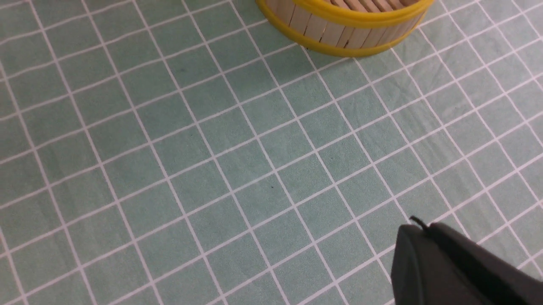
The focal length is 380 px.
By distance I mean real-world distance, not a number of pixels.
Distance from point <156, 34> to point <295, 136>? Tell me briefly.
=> Just about 18.9 cm.
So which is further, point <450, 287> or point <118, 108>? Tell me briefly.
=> Point <118, 108>, by depth.
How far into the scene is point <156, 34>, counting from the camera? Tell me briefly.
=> The camera is 42.2 cm from point <156, 34>.
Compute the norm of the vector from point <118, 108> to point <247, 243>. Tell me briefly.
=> Best guess: 18.8 cm.
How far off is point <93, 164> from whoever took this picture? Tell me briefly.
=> 36.6 cm.
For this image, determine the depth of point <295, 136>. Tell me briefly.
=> Approximately 40.6 cm.
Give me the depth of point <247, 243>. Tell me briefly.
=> That's 36.2 cm.
